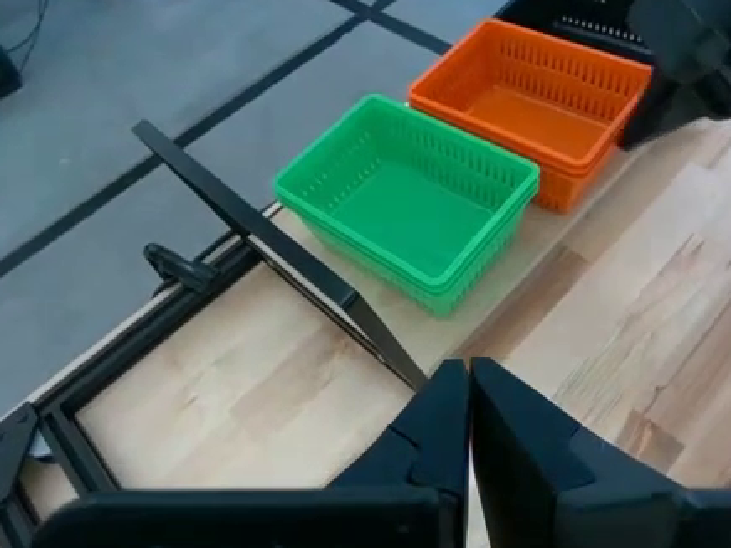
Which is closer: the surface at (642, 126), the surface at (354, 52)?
the surface at (642, 126)

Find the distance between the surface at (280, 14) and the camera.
about 2.490m

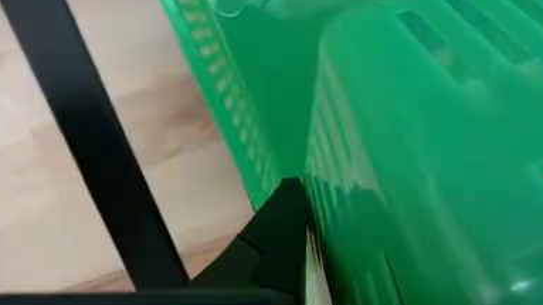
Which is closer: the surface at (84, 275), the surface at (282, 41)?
the surface at (282, 41)

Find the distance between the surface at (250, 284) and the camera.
about 0.062m

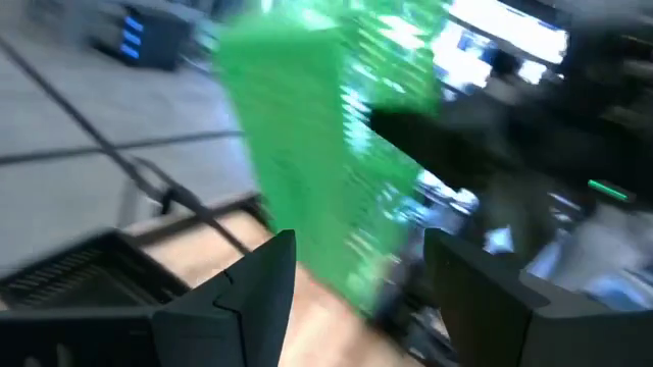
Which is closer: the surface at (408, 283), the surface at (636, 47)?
the surface at (636, 47)

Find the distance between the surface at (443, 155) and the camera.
about 0.192m

